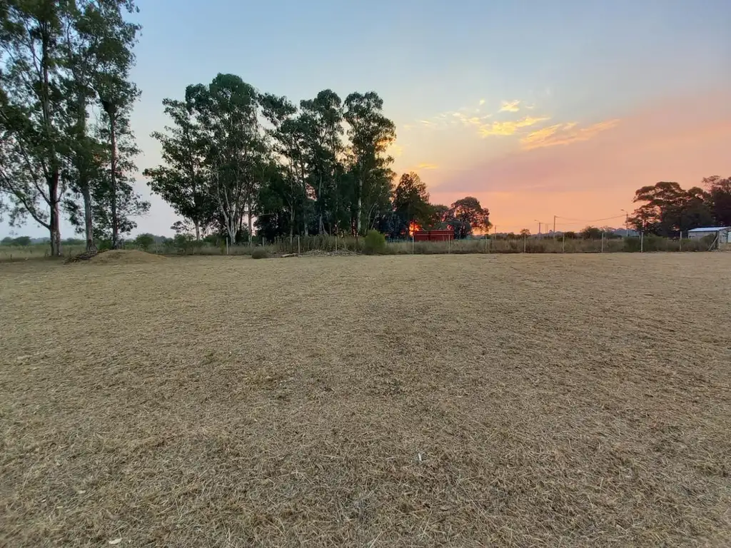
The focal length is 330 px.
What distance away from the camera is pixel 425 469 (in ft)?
5.77

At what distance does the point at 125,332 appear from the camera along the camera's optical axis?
3914 mm

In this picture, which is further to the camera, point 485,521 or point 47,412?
point 47,412

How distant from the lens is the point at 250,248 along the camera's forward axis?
22141mm

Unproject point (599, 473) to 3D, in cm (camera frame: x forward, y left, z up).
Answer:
(171, -121, -103)

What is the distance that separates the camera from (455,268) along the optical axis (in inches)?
353

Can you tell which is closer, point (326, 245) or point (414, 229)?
point (326, 245)

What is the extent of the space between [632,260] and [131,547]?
46.3ft

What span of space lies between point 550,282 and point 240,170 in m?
24.4

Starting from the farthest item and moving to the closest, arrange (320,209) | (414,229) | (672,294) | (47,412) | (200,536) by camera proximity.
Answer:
1. (414,229)
2. (320,209)
3. (672,294)
4. (47,412)
5. (200,536)

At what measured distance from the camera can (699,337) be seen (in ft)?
11.3

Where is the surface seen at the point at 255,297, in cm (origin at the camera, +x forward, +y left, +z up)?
(553, 184, -40)

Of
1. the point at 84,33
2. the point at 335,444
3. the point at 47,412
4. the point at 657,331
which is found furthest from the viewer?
the point at 84,33

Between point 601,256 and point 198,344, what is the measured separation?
15618mm

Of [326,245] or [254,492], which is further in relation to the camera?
[326,245]

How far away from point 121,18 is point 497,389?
24.2 meters

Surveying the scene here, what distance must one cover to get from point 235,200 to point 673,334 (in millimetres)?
27716

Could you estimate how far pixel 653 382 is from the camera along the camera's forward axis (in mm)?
2633

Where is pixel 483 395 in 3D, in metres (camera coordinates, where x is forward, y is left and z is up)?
(2.47, -0.88, -0.91)

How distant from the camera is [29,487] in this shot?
5.46 ft

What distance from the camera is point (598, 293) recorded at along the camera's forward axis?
5281 mm

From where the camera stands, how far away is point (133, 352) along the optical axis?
333 centimetres

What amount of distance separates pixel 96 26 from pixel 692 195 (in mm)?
60969
